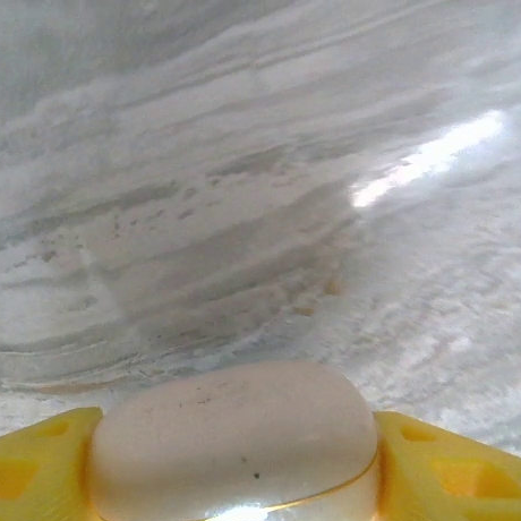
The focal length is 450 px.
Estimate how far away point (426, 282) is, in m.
0.097
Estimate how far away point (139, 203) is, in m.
0.083
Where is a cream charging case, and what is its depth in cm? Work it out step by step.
Pixel: (252, 453)
Edges: (91, 453), (376, 453)
Size in pixels = 376 - 91 = 285 px
Real size ≈ 4.6 cm
Depth = focal length * real size / size in pixels = 450 * 4.6 / 285 = 7.3 cm
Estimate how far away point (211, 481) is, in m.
0.068
